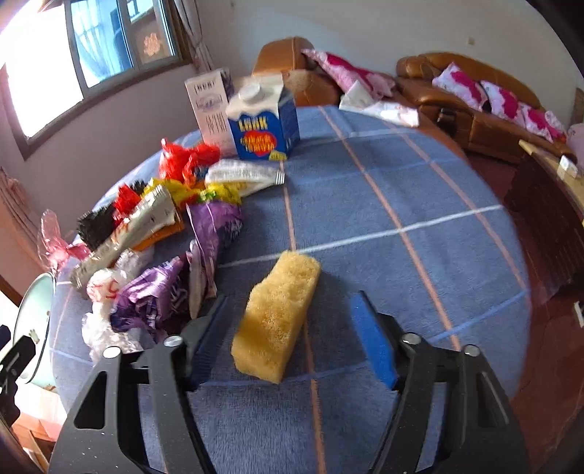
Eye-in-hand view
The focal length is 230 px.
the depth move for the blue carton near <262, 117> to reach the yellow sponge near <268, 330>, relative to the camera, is closer
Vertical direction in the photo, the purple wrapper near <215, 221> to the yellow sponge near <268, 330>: down.
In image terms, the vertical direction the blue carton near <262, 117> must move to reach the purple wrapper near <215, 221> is down.
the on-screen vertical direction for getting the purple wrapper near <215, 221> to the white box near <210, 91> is up
